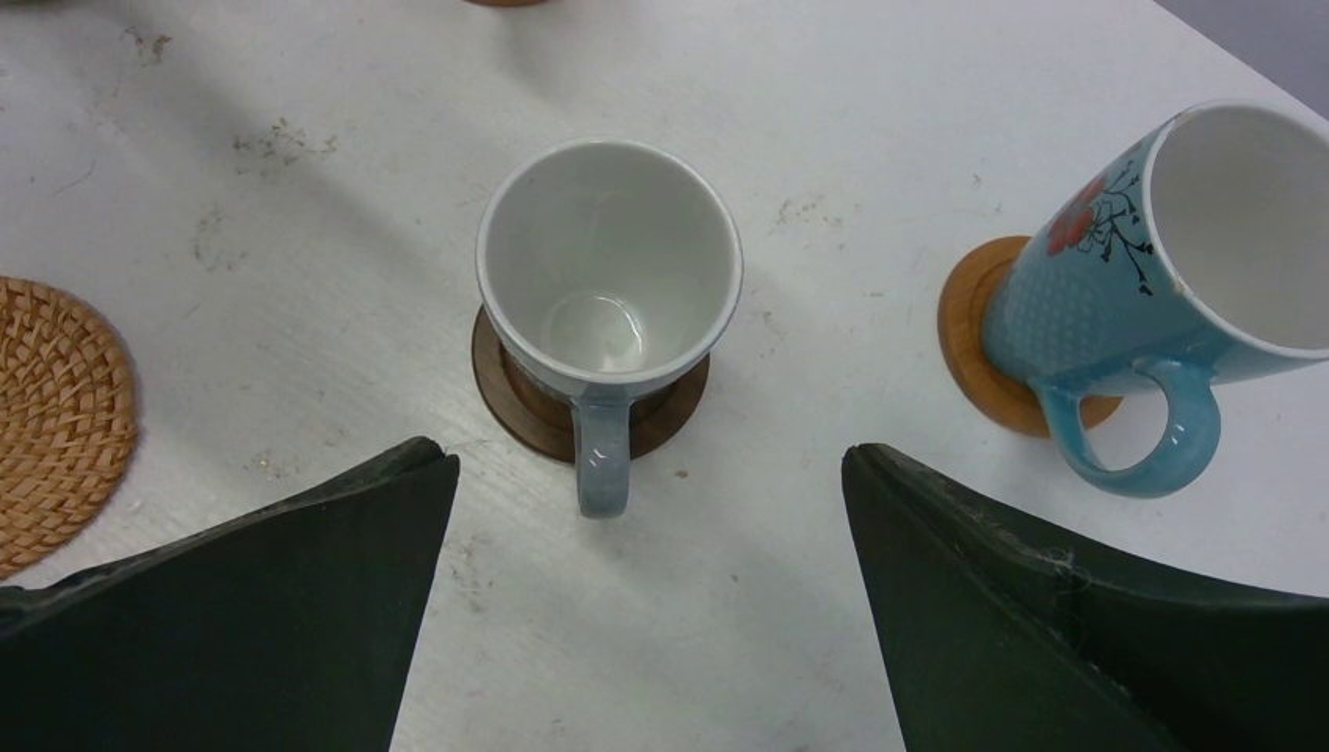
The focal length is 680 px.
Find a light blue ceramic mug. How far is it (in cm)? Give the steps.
Position in the image: (1165, 289)
Opposite edges: (1092, 179), (1268, 373)
Size in pixels = sqrt((1268 - 1092)^2 + (373 - 179)^2) = 262 px
Actual size ≈ 7.4 cm
Distance = focal length * actual size / size in pixels = 680 * 7.4 / 262 = 19.2 cm
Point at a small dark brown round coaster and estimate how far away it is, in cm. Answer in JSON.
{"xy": [533, 414], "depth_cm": 24.9}
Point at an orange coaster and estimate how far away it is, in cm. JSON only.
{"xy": [999, 395], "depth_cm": 28.0}
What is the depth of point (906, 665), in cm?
11.7
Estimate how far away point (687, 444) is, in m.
0.261
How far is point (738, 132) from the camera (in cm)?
30.2
